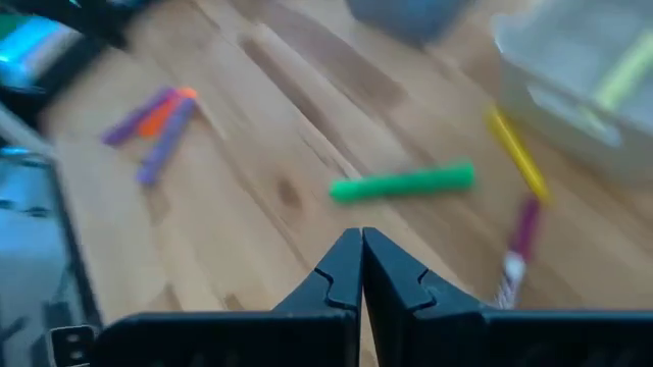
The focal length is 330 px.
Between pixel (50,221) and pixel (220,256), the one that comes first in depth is pixel (220,256).
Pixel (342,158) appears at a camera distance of thirty-two centimetres.
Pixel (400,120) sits thirty-one centimetres from the camera.
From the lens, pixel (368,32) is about thirty-six centimetres away.
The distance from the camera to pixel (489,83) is twenty-nine centimetres.
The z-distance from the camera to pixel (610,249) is twenty-two centimetres.
